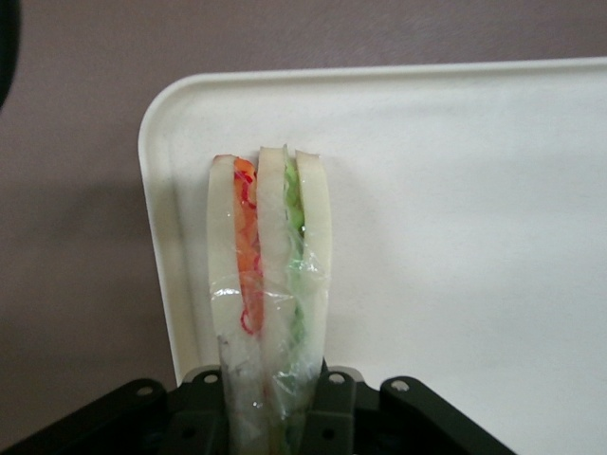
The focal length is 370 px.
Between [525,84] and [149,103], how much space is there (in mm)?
182

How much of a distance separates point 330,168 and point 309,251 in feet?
0.180

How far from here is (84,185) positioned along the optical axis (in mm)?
180

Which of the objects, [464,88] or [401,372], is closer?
[464,88]

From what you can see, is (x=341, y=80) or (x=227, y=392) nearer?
(x=227, y=392)

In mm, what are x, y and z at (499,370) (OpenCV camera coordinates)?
(115, 82, 218)

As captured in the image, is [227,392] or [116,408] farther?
[227,392]

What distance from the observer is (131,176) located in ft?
0.593

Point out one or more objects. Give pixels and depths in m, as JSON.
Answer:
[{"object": "sandwich", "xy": [269, 275], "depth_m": 0.139}, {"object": "tray", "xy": [455, 227], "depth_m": 0.194}]

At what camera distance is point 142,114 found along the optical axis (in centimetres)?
17.4

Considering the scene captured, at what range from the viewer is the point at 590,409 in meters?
0.230

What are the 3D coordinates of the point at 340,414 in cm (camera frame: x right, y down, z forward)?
(0.9, 4.7, 9.4)

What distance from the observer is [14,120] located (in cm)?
17.1

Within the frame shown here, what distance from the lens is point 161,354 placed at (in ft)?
0.675

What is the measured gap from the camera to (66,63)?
167mm

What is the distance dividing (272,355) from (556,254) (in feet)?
0.559

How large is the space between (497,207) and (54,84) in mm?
225

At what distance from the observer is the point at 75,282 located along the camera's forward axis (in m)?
0.193
